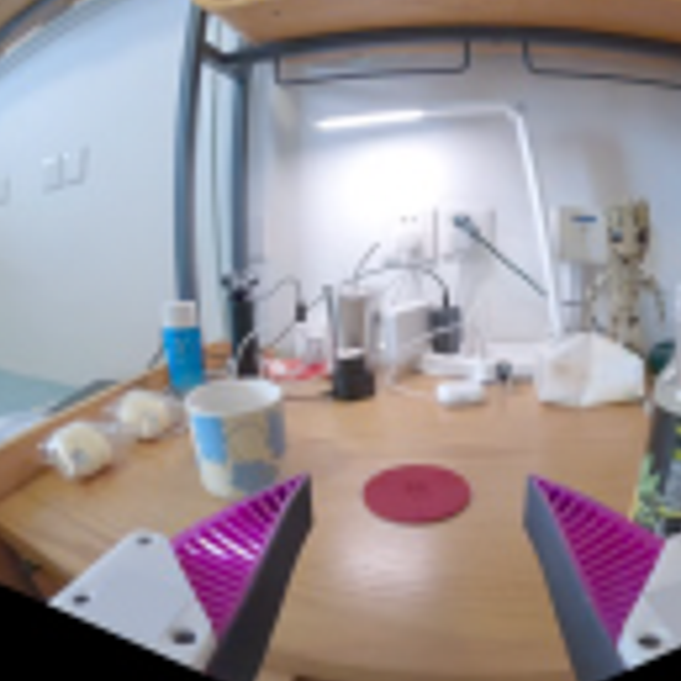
Determine the distance from the point at <134, 219> to the cup at <240, 435>. Measure in meters. Just the number.
Answer: 0.715
Which is farther away in this picture, the round coaster at <419, 493> or the point at <678, 203>?
Answer: point at <678, 203>
Which is the far one, the point at <182, 488> or the point at <303, 298>?
Answer: point at <303, 298>
is the cup at <240, 435> nearer to camera compared to the point at <388, 646>
Answer: No
From the camera, how far is the point at <113, 403>? Measure in meters. Just the number.
Answer: 0.495
Quick sanity check: the point at <187, 456> more than 0.7 meters out from the camera?
Answer: No
